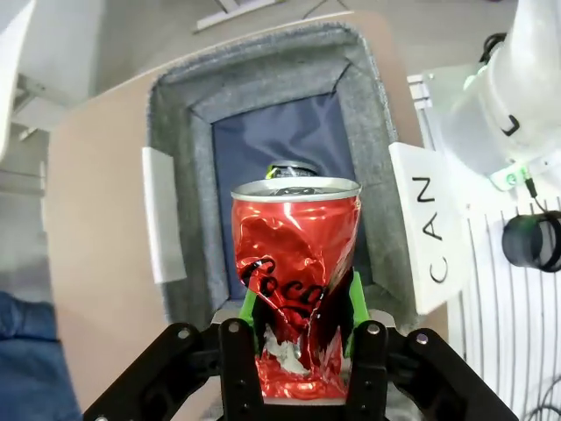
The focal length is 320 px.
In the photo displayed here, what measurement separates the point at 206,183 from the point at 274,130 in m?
0.10

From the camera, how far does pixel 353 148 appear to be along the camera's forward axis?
332 mm

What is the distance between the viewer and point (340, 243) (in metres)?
0.12

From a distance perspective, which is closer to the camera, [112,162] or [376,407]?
[376,407]

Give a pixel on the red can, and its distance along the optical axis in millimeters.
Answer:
(297,262), 115 millimeters

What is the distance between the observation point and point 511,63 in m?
0.19

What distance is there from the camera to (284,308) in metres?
0.12

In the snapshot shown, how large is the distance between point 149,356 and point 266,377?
0.180 ft

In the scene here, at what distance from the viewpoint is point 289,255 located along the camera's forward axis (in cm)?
11.6

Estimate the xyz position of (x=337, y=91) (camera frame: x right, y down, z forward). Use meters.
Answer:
(0.060, -0.159, 0.346)

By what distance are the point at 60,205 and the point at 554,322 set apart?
0.81 metres

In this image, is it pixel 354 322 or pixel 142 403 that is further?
pixel 354 322

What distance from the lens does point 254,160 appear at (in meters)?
0.37

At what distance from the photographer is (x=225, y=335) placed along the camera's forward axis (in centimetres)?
10.5

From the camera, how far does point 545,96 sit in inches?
6.69

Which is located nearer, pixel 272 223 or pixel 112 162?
pixel 272 223

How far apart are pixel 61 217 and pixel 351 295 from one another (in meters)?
0.51

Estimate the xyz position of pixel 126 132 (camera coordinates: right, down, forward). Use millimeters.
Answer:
(-240, -141, 419)

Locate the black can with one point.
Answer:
[291,169]
